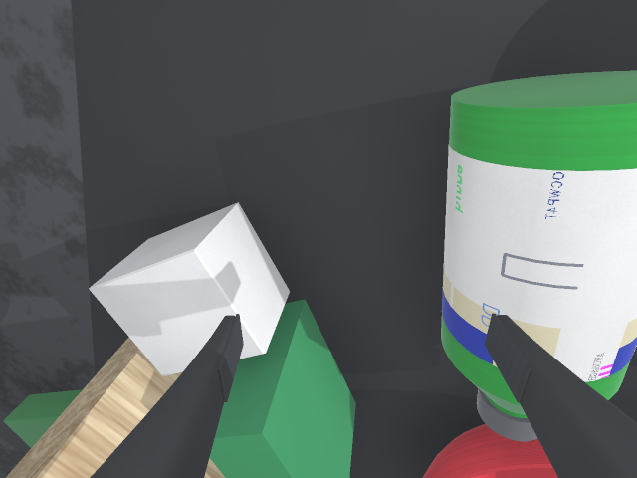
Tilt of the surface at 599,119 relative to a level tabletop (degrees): 9
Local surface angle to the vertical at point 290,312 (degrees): 0
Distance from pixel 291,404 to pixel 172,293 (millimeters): 71
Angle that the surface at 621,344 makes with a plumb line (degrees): 61
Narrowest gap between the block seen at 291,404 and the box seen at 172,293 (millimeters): 6
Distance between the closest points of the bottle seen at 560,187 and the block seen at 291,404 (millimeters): 68
